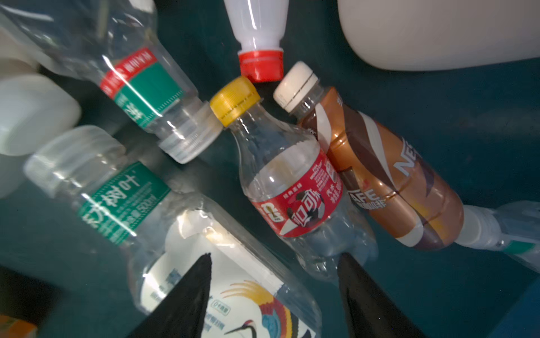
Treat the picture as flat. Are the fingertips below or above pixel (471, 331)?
above

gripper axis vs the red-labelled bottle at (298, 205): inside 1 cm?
no

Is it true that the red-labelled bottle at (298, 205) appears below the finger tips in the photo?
no

